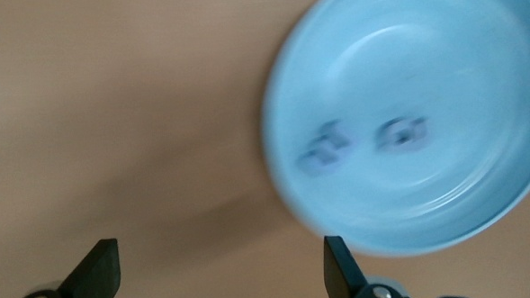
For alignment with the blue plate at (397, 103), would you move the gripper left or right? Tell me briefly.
Right, judging by the image.
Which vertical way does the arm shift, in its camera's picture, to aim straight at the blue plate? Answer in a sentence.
Move the hand up.
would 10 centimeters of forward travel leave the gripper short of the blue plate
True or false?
false
